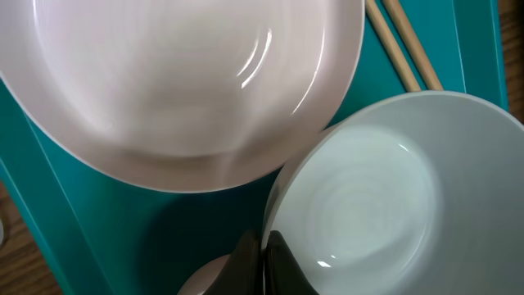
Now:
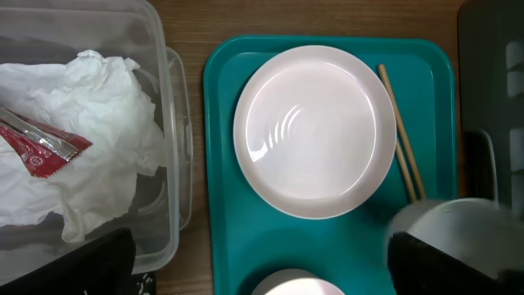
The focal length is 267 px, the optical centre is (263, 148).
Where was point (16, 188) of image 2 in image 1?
out of view
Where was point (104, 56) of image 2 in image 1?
out of view
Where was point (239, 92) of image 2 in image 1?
out of view
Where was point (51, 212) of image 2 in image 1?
out of view
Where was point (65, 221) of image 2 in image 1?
out of view
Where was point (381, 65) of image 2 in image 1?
out of view
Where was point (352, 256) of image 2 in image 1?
hidden
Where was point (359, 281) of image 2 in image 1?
hidden
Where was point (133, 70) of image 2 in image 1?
out of view
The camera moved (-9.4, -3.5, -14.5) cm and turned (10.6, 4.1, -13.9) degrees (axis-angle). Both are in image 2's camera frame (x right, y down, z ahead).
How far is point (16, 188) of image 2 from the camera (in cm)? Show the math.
In image 1: out of view, so can't triangulate
Depth by eye ≈ 23.5 cm
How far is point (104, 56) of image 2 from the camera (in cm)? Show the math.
In image 1: out of view, so can't triangulate
Depth by eye ≈ 24.5 cm
